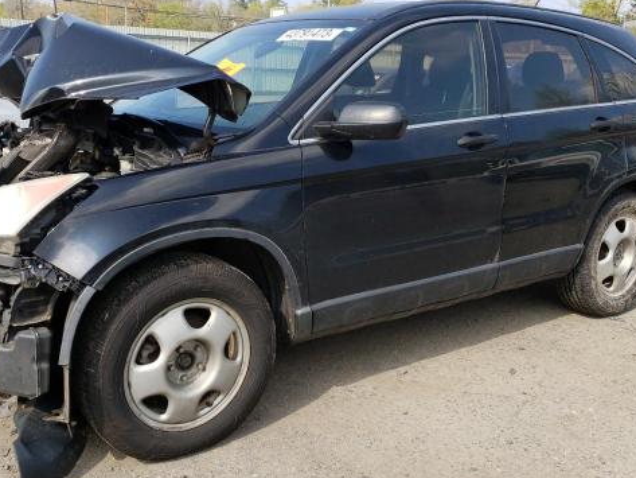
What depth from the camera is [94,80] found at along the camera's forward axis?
2714mm

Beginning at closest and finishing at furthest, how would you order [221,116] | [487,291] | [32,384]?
1. [32,384]
2. [221,116]
3. [487,291]

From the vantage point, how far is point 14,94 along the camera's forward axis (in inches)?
138

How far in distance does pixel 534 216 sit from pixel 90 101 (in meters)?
2.43

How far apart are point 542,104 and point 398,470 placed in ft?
7.28

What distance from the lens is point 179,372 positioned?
2895 mm

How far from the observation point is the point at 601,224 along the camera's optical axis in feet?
14.5

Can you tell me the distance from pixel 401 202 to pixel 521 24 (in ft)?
4.67

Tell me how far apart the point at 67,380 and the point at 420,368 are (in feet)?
6.39

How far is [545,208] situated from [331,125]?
1567 mm

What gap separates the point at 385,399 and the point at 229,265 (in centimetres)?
111

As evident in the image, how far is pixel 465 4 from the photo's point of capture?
12.5ft

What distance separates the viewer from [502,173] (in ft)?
12.3

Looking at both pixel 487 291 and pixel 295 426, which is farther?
pixel 487 291

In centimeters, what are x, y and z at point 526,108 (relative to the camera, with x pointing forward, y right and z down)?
(392, 113, -71)

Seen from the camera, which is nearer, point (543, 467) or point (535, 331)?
point (543, 467)

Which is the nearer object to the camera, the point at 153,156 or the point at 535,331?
the point at 153,156

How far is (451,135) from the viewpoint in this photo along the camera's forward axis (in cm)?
355

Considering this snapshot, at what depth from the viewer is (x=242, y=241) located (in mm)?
3021

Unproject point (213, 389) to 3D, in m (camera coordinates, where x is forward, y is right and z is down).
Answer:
(2.95, -0.44, 0.63)

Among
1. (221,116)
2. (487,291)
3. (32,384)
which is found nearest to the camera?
(32,384)

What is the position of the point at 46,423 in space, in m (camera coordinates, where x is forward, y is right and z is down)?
(2.85, -1.10, 0.75)

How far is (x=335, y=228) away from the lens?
3.19 meters
